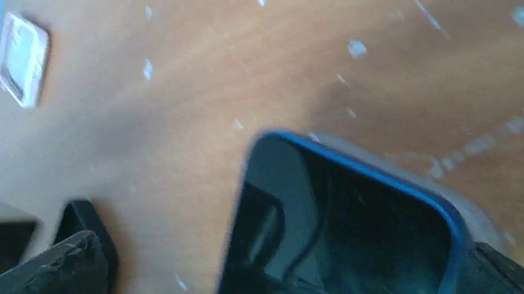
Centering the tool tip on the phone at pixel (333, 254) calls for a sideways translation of 1.4 centimetres right.
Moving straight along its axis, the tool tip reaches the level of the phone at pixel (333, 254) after 1.7 centimetres.
